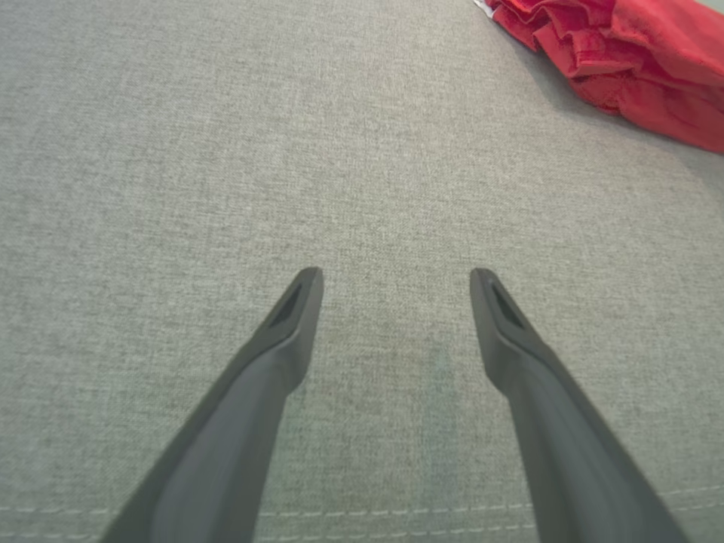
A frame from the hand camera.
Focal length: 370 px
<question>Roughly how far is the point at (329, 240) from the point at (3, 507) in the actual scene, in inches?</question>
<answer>Best guess: 4 in.</answer>
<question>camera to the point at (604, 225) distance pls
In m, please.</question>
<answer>It's 0.15 m away.</answer>
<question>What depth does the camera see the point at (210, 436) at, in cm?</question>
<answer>Somewhere near 6 cm.</answer>
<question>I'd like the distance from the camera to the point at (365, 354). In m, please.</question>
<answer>Close to 0.12 m.</answer>
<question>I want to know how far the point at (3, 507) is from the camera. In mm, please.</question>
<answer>It's 87 mm away.</answer>
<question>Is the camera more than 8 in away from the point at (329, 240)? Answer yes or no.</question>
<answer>no</answer>
